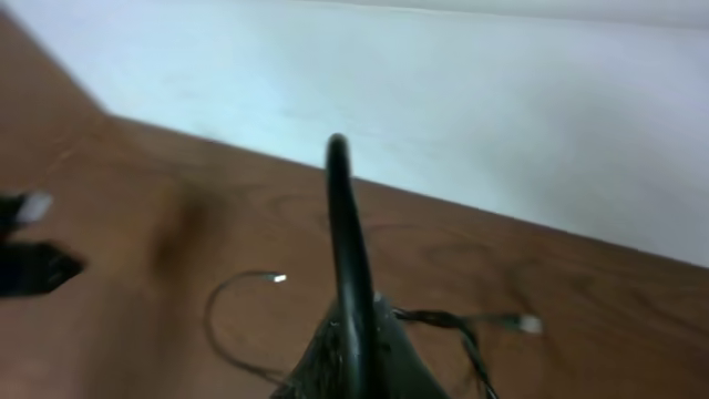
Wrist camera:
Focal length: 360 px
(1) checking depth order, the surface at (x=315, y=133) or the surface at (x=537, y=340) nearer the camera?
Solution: the surface at (x=537, y=340)
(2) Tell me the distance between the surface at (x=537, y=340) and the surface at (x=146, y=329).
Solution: around 62.8 centimetres
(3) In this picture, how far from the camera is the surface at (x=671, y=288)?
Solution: around 50.6 centimetres
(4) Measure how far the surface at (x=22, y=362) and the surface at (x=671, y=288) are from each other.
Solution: around 105.1 centimetres
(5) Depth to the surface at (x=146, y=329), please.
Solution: around 61.8 centimetres
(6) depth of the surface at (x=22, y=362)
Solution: around 62.6 centimetres
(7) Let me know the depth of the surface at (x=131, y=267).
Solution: around 69.4 centimetres
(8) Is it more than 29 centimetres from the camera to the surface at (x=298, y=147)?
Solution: yes
